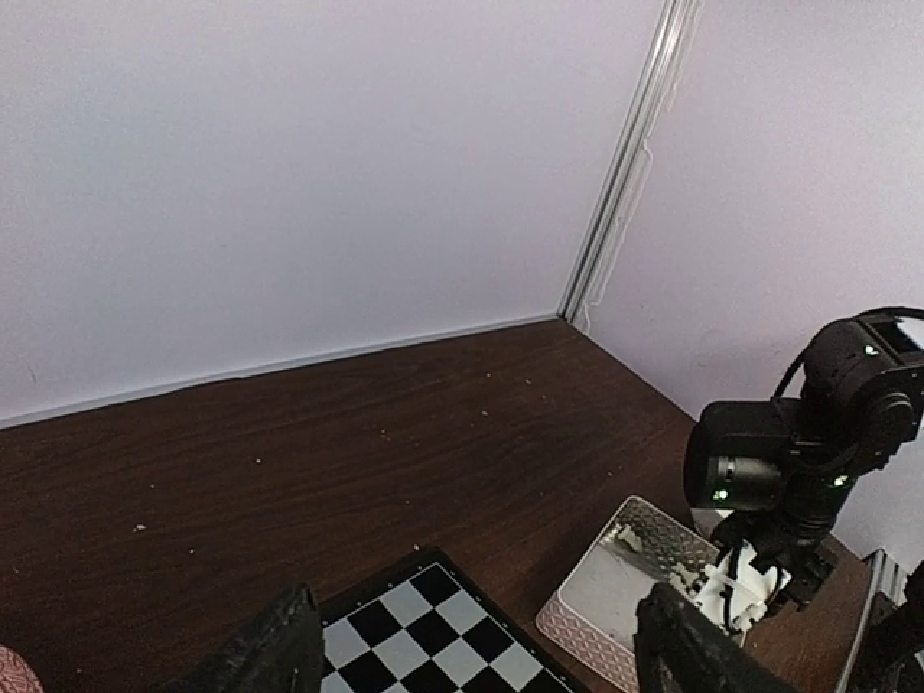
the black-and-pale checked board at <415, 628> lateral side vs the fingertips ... left
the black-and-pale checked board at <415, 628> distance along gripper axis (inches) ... 6
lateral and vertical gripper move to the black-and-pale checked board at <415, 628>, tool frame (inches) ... left 2, down 9
